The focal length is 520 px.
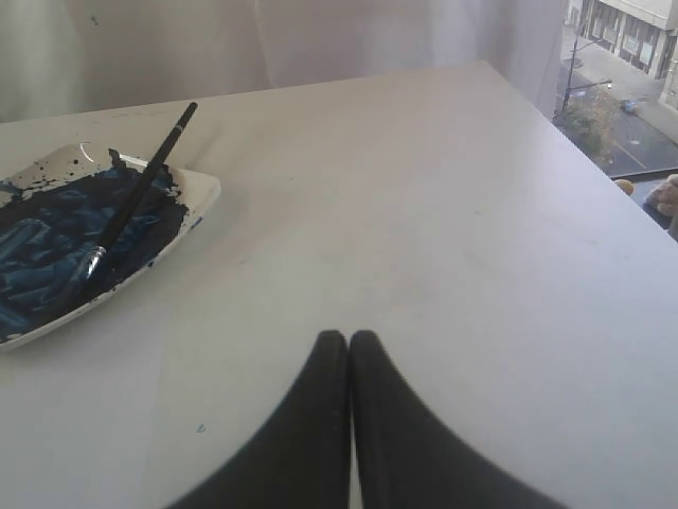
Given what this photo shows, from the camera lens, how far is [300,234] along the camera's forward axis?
1.410 ft

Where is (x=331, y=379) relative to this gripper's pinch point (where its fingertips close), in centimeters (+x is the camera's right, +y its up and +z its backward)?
(-0.3, 0.7, 2.7)

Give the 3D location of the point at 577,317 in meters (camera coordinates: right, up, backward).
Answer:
(0.153, -0.055, -0.334)

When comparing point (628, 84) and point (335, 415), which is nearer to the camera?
point (335, 415)

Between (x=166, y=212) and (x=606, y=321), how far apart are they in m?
0.345

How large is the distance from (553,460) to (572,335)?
0.089 metres

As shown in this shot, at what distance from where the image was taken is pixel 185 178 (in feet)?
1.589

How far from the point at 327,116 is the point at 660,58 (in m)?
2.207

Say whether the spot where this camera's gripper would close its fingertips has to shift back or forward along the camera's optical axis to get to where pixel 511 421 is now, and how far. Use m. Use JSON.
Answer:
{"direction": "forward", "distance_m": 0.157}

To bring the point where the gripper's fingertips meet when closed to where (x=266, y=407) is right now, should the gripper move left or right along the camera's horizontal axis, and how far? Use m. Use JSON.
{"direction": "left", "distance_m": 0.042}

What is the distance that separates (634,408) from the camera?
0.279m

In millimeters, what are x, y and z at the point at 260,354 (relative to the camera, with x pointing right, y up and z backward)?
(-49, -77, -328)

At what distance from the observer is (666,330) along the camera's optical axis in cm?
32.1

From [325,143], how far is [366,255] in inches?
7.96

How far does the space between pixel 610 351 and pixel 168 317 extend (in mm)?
282

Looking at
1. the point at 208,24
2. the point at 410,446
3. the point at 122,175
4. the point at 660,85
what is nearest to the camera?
the point at 410,446

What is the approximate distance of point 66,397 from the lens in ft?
1.023

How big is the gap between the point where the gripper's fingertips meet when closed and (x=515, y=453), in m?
0.184

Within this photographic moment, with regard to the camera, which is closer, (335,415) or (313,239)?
(335,415)

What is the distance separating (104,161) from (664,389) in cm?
51.1

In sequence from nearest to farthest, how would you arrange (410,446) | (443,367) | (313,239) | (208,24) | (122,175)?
(410,446), (443,367), (313,239), (122,175), (208,24)

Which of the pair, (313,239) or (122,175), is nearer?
(313,239)

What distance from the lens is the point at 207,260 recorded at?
0.411 m

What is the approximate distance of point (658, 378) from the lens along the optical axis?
11.55 inches

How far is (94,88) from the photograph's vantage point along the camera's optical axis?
760 mm

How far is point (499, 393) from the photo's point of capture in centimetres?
29.2

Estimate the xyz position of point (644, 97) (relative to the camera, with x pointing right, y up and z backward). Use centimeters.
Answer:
(124.9, 54.6, -214.5)
